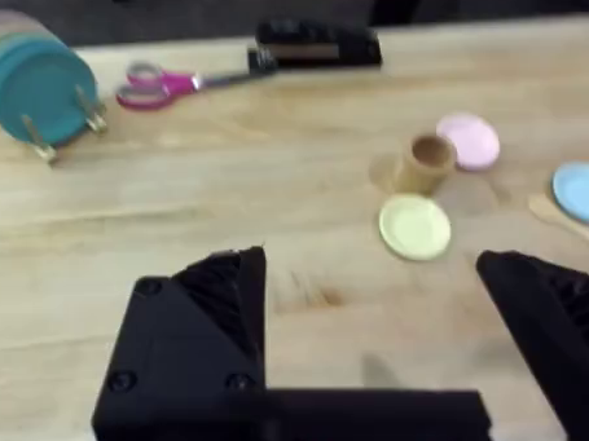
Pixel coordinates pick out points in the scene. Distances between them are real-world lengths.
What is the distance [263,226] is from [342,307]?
124 mm

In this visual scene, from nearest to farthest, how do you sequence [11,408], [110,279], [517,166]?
1. [11,408]
2. [110,279]
3. [517,166]

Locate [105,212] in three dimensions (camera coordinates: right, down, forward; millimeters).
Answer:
(-213, -9, 519)

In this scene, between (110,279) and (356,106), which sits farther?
(356,106)

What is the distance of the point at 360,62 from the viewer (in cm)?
65.2

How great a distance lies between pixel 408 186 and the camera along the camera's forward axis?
1.799ft

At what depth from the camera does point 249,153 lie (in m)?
0.575

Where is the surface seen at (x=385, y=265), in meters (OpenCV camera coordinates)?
(0.098, 0.050, 0.520)

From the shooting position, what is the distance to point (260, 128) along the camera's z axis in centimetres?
59.4

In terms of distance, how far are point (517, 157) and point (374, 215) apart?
0.676ft

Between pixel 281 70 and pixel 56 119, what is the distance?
0.961 feet

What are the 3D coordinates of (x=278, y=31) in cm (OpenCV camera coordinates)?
(-2.0, -23.7, 59.6)

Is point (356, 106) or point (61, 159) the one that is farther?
point (356, 106)

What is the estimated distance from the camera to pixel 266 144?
0.583 m

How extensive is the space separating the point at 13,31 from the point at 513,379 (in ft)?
2.029

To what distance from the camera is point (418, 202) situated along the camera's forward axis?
0.549 m

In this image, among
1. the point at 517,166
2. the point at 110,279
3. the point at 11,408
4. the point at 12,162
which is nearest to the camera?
the point at 11,408

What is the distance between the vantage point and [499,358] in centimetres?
48.3

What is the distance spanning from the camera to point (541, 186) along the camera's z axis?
58.8 centimetres

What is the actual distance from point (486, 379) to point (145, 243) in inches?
14.79

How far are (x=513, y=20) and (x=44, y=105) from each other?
2.105 meters

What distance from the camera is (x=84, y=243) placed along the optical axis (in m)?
0.499

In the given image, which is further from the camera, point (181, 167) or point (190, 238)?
point (181, 167)
